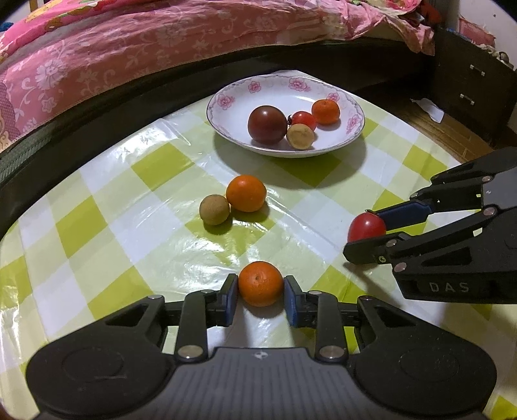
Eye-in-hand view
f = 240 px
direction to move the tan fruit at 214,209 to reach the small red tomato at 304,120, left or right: right
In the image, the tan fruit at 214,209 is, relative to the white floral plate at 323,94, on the left.
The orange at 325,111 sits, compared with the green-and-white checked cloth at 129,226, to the right in the photo.
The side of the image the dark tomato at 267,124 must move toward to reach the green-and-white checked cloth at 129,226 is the left.
